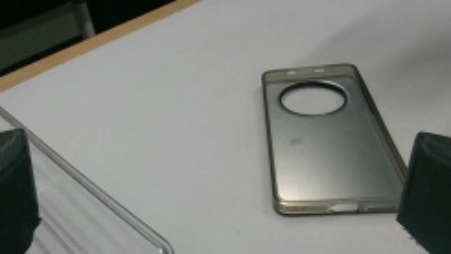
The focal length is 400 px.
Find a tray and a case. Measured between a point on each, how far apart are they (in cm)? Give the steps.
Tray: pixel (78, 247), depth ≈ 23.0 cm
Case: pixel (330, 144), depth ≈ 27.8 cm
Gap in the image plane ≈ 17.4 cm
Depth gap = 27.8 − 23.0 = 4.8 cm
Straight-line distance = √(gap in the image plane² + depth gap²) = √(17.4² + 4.8²) = 18.0 cm
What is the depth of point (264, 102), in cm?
33.0
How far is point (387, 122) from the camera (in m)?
0.290
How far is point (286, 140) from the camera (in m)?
0.288
